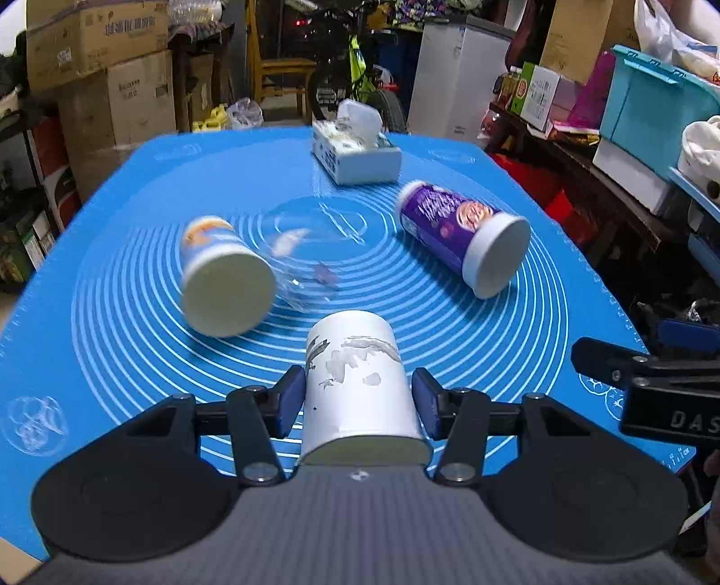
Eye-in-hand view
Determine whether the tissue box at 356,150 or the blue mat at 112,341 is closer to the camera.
the blue mat

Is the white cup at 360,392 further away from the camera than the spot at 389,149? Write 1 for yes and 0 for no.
0

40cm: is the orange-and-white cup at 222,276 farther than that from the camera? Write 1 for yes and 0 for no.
0

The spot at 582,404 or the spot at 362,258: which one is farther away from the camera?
the spot at 362,258

